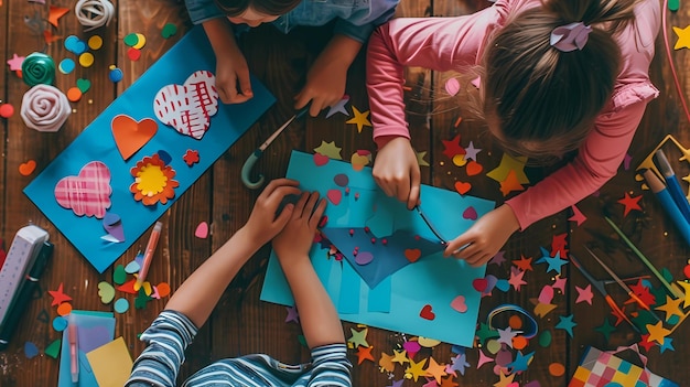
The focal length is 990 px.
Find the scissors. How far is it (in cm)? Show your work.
Location: (262, 149)
Opposite edges: (243, 183), (310, 103)
Span in pixels = √((310 − 243)² + (183 − 103)²) = 104 px
True span ≈ 14.3 cm
Depth = focal length × true span ÷ span in pixels = 990 × 14.3 ÷ 104 = 136.1 cm
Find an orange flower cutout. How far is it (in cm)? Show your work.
Location: (153, 181)
Opposite edges: (146, 157), (161, 203)
Span in pixels = √((161 − 146)² + (203 − 157)²) = 48 px
True span ≈ 6.6 cm
Depth = focal length × true span ÷ span in pixels = 990 × 6.6 ÷ 48 = 136.1 cm
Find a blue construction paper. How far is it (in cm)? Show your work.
Location: (163, 140)
Opposite edges: (62, 230), (254, 78)
Span in pixels = √((254 − 62)² + (230 − 78)²) = 245 px
True span ≈ 33.4 cm
Depth = focal length × true span ÷ span in pixels = 990 × 33.4 ÷ 245 = 135.0 cm
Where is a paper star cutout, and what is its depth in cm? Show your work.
Location: (509, 167)
Opposite edges: (486, 174), (524, 168)
Span in pixels = √((524 − 486)² + (174 − 168)²) = 38 px
True span ≈ 5.2 cm
Depth = focal length × true span ÷ span in pixels = 990 × 5.2 ÷ 38 = 135.5 cm
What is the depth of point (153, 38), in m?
1.36
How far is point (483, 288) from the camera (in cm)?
134.3
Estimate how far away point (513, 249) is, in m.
1.35
